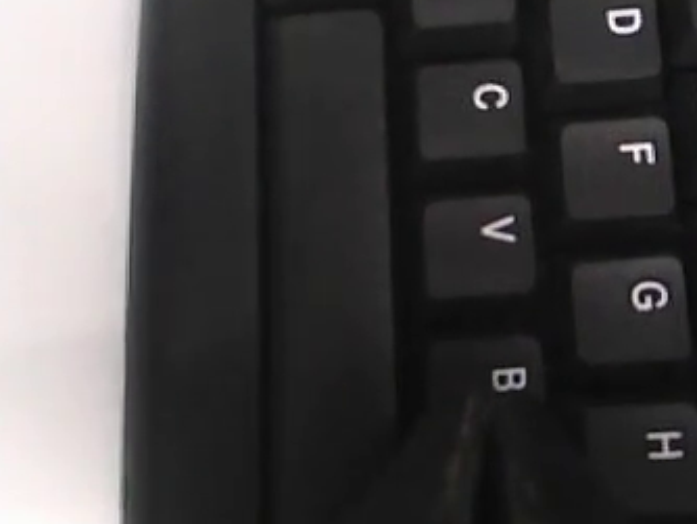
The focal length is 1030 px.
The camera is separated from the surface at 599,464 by 12.7cm.
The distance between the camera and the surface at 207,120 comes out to 14.9cm.
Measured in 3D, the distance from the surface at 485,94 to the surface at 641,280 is 3.3cm.
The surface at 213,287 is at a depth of 14.3cm.
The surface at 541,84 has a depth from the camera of 13.9cm.
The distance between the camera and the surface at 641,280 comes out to 13.0cm.
